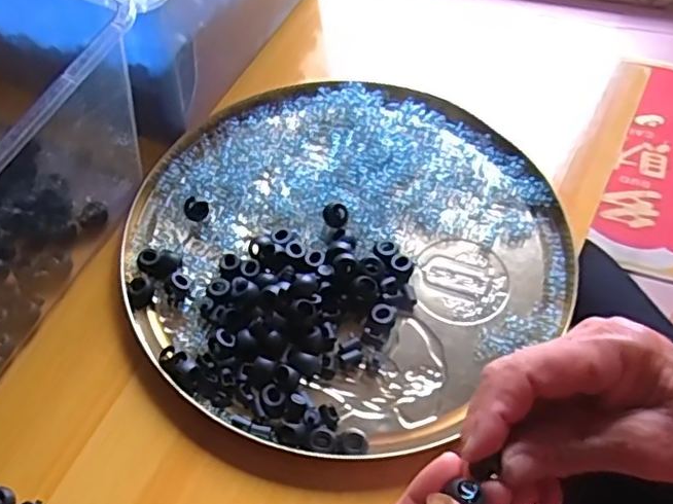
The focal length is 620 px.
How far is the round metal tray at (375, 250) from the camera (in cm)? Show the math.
Edges: (119, 270), (577, 270)
Physical span ≈ 31.4 cm
Apparent span = 577 - 119 = 458 px
Depth = focal length * physical span / apparent span = 620 * 31.4 / 458 = 42.5 cm
